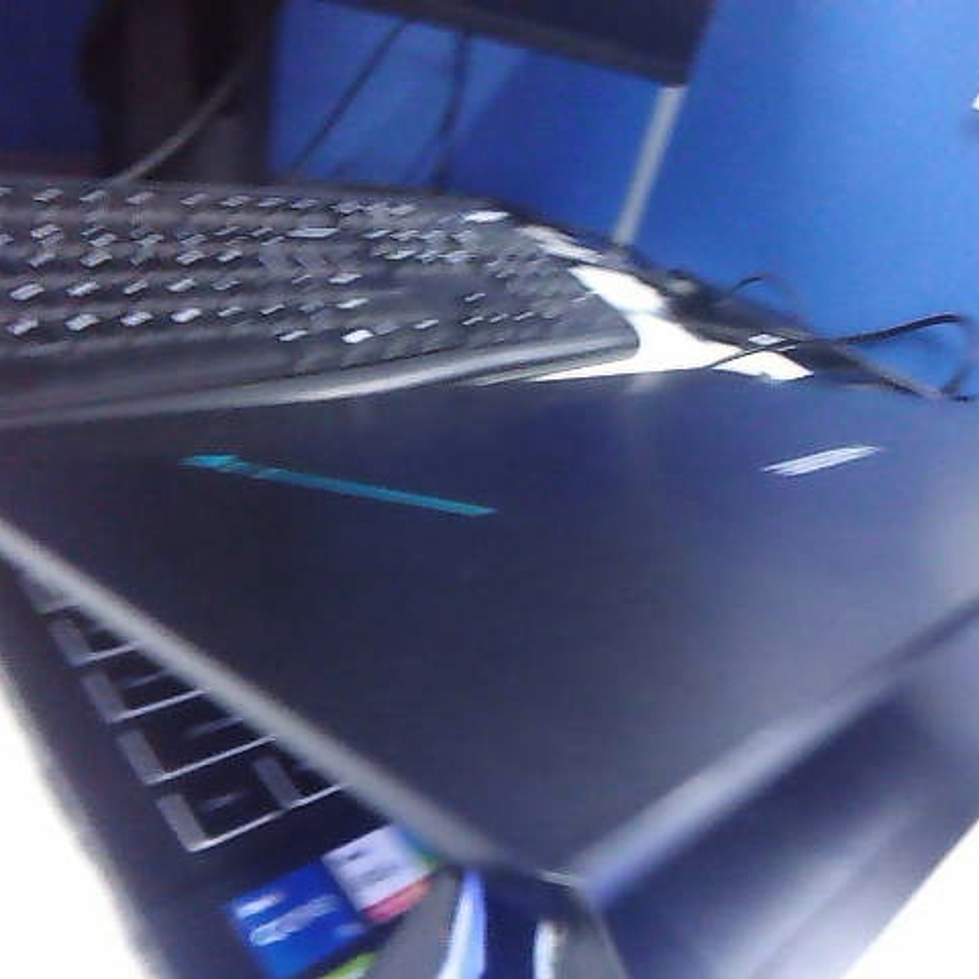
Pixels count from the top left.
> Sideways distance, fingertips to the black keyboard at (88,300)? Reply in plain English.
Best guess: 17.6 centimetres left.
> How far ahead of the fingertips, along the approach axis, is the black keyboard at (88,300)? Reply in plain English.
The black keyboard at (88,300) is 25.6 centimetres ahead.
